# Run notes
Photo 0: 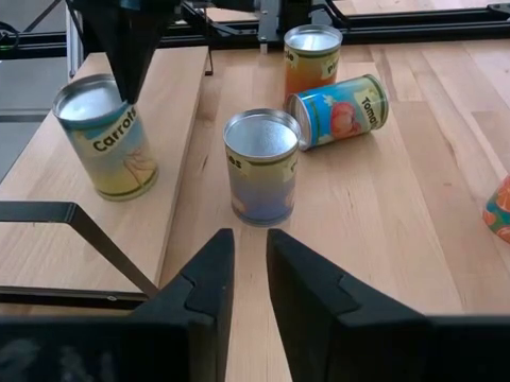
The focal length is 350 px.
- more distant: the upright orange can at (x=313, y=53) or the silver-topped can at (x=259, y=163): upright orange can
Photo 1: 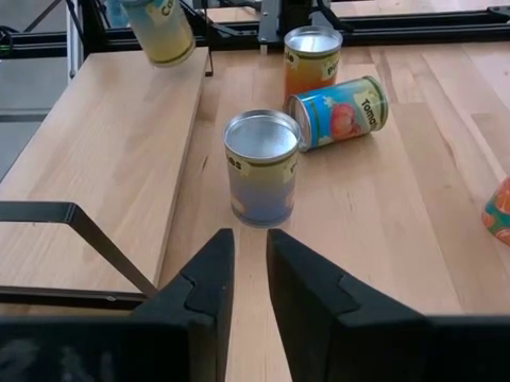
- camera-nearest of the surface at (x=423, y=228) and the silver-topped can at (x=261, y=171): silver-topped can at (x=261, y=171)
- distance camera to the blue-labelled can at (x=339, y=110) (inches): 15.4
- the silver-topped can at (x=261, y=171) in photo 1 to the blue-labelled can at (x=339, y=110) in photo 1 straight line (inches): 5.8
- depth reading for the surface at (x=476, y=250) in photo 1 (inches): 13.3
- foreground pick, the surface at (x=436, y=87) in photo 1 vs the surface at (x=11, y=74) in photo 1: surface at (x=436, y=87) in photo 1
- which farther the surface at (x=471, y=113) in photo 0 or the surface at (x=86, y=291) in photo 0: surface at (x=471, y=113) in photo 0
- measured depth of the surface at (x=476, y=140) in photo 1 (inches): 17.2
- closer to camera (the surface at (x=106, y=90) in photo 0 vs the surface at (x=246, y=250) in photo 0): surface at (x=106, y=90) in photo 0
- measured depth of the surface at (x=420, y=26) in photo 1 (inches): 24.2
